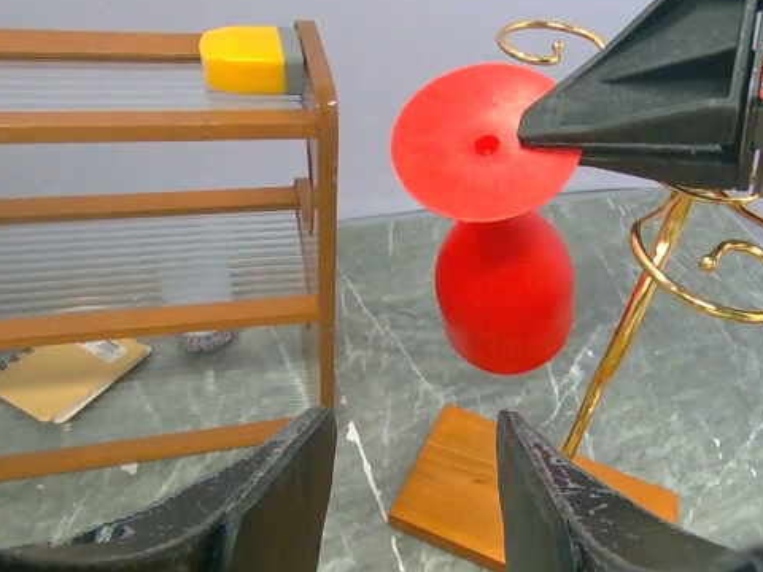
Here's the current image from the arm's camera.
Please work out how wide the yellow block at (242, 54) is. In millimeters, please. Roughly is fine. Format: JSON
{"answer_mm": 41}

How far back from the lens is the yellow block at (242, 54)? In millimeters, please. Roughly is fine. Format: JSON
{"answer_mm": 321}

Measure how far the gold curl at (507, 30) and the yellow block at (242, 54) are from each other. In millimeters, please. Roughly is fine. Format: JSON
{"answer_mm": 140}

